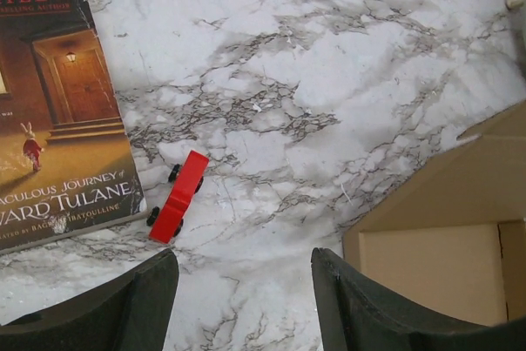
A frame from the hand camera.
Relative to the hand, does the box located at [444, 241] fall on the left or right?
Right

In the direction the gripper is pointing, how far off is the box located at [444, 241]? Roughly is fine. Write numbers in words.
Thirteen centimetres

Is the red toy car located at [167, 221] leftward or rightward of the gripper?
Left

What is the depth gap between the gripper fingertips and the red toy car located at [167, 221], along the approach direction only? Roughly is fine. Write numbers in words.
Seven centimetres

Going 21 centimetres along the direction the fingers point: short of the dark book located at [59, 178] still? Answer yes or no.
No

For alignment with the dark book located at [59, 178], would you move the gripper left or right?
Left

